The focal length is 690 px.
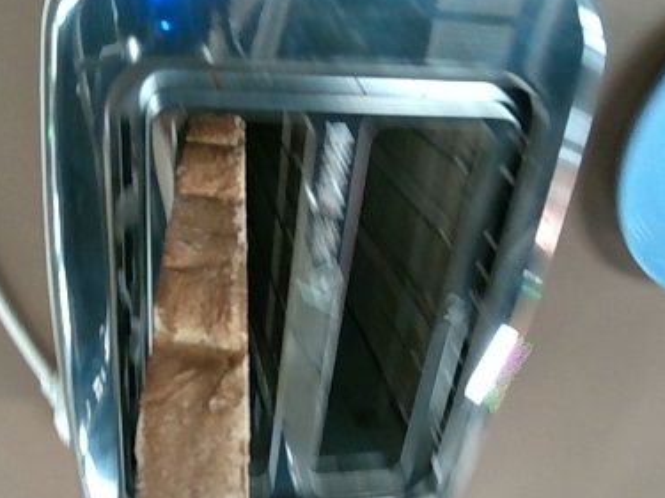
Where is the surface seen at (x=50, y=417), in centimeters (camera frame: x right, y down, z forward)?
(-18.2, 10.9, 42.0)

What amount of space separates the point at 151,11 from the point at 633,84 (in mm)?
333

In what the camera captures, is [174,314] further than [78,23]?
No

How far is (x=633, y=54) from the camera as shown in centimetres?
40.8

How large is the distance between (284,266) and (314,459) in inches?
3.14

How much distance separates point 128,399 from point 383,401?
0.318 feet

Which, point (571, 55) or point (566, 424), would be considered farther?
point (566, 424)

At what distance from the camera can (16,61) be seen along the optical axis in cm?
32.1

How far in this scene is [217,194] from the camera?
0.157 metres

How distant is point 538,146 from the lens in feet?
0.679

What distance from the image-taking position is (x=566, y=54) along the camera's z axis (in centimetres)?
19.4

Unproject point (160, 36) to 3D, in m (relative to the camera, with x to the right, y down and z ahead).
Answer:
(-0.041, -0.050, 0.164)

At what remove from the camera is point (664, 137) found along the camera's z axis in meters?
0.428

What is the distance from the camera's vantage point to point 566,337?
49.7 centimetres

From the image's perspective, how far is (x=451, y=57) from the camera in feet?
0.605

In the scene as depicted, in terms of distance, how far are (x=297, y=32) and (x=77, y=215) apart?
74mm

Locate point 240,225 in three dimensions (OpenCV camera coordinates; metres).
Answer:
(-0.021, -0.005, 0.154)

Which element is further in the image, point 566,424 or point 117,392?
point 566,424

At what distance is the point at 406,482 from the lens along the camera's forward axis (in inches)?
10.35

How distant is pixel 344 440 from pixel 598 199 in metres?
0.263

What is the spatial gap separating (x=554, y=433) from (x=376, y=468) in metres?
0.325

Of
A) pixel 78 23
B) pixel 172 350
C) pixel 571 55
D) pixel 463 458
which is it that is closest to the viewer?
pixel 172 350

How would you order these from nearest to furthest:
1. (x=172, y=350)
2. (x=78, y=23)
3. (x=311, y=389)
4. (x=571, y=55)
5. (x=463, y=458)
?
(x=172, y=350)
(x=78, y=23)
(x=571, y=55)
(x=311, y=389)
(x=463, y=458)
